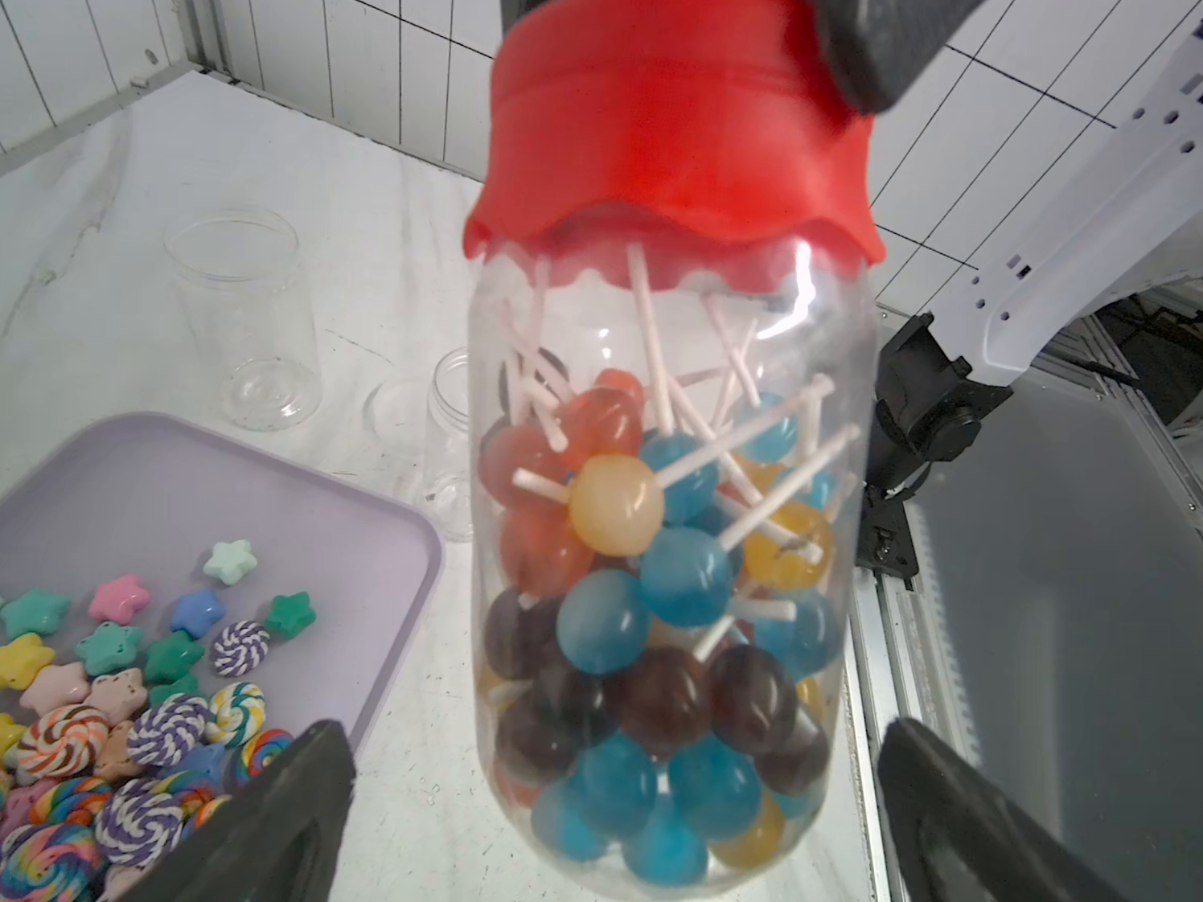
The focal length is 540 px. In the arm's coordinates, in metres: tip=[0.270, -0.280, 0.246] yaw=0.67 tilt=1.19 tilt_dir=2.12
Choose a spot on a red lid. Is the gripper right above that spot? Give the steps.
Red lid: pixel (667, 113)
Where the gripper would land: (477, 862)
Error right in the image: about -0.015 m, after correcting for the viewing angle (in raw pixels, the point is right of the landing spot)
Error up in the image: about 0.047 m
Image right, in the arm's axes = (cos(yaw), sin(yaw)) = (cos(0.67), sin(0.67)) = (0.784, 0.621)
Image up, in the arm's axes = (-sin(yaw), cos(yaw)) = (-0.621, 0.784)
Move = error right * image right + error up * image up = -0.015 * (0.784, 0.621) + 0.047 * (-0.621, 0.784) = (-0.041, 0.028) m
New position = tip + move = (0.270, -0.280) + (-0.041, 0.028) = (0.229, -0.252) m
Length of the move = sqrt((-0.041)^2 + 0.028^2) = 0.050 m
Lined up (within 0.02 m)? 0.050 >= 0.02, so no
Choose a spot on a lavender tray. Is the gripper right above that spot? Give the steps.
Lavender tray: pixel (307, 489)
Where the gripper would land: (477, 862)
Error right in the image: about -0.132 m
Error up in the image: about 0.176 m
Image right, in the arm's axes = (cos(yaw), sin(yaw)) = (cos(0.67), sin(0.67)) = (0.784, 0.621)
Image up, in the arm's axes = (-sin(yaw), cos(yaw)) = (-0.621, 0.784)
Move = error right * image right + error up * image up = -0.132 * (0.784, 0.621) + 0.176 * (-0.621, 0.784) = (-0.213, 0.056) m
New position = tip + move = (0.270, -0.280) + (-0.213, 0.056) = (0.057, -0.224) m
Length of the move = sqrt((-0.213)^2 + 0.056^2) = 0.220 m
Lined up (within 0.02 m)? 0.220 >= 0.02, so no
